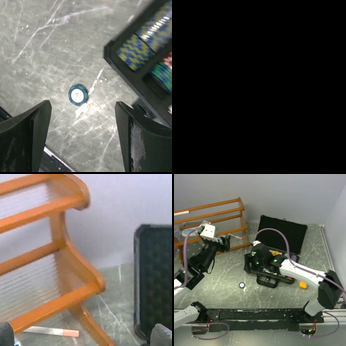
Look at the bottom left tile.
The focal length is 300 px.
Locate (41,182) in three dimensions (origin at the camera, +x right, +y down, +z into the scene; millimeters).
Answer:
(-65, -113, 466)

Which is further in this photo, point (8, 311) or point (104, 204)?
point (104, 204)

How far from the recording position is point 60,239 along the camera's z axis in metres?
0.53

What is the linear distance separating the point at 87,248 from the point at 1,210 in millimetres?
327

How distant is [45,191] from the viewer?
1.486 ft

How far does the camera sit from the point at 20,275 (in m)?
0.51

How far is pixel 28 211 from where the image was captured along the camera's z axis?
39.2cm

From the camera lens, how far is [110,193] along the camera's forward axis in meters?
0.64

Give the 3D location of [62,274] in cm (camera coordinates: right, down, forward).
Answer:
(-3.8, 2.4, 51.0)

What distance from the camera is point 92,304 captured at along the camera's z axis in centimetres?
65.7

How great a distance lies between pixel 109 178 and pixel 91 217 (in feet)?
0.29

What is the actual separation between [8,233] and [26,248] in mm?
53

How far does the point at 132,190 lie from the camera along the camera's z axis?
65.3cm

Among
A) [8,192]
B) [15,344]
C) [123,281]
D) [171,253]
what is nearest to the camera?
[8,192]

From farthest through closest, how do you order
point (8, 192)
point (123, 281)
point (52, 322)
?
point (123, 281)
point (52, 322)
point (8, 192)

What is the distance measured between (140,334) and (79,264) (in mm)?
165

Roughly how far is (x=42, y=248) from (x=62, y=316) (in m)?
0.16

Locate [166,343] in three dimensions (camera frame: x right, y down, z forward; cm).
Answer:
(3.0, 3.1, 10.8)

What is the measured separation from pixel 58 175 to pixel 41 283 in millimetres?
168

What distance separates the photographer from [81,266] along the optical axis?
0.50 metres

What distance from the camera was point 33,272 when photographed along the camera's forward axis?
517 millimetres

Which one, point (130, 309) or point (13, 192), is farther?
point (130, 309)

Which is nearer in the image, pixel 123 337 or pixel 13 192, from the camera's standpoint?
pixel 13 192
